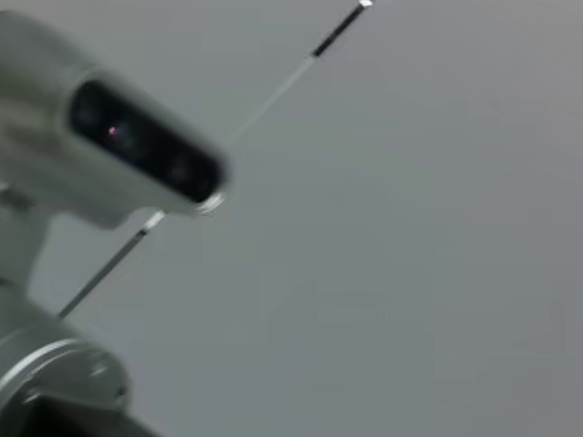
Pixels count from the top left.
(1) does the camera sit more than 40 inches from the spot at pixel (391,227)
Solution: no
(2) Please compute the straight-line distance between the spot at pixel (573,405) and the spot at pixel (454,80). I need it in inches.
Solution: about 8.7 inches
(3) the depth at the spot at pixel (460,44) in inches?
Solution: about 27.5 inches
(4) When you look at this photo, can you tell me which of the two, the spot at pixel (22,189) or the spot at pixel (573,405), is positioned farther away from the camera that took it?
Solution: the spot at pixel (573,405)
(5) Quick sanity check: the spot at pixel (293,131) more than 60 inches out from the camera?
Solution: no
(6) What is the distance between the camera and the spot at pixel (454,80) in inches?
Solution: about 27.5 inches
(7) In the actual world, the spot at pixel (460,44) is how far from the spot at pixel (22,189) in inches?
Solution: about 15.1 inches
